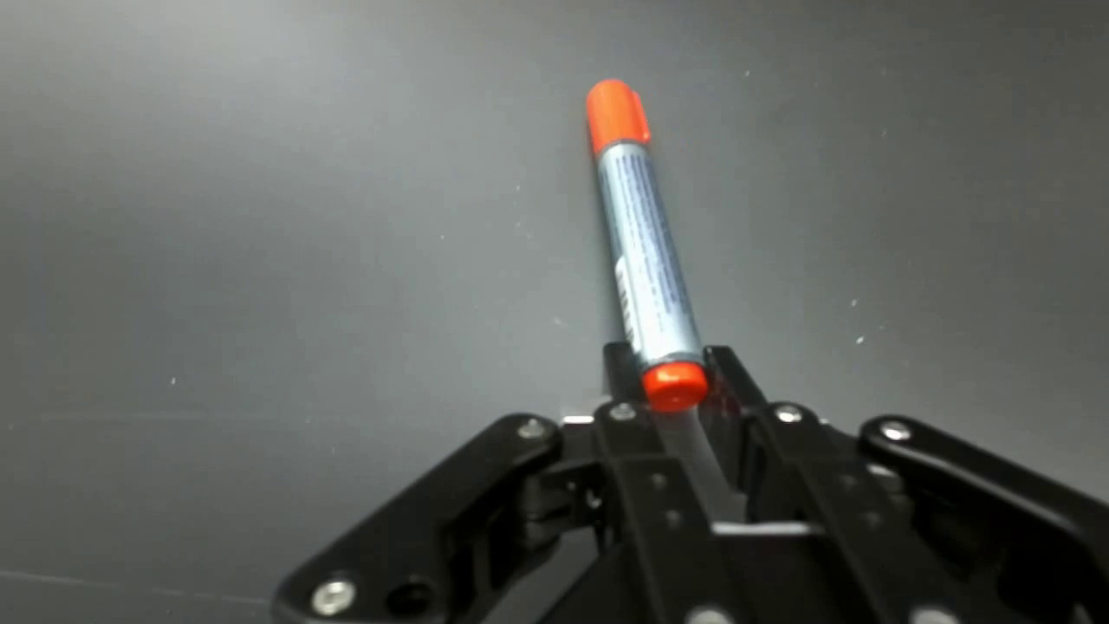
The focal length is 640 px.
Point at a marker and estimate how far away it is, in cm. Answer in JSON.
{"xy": [649, 241], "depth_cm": 18.6}
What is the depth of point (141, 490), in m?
0.218
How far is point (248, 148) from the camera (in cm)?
24.7
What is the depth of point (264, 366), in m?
0.226
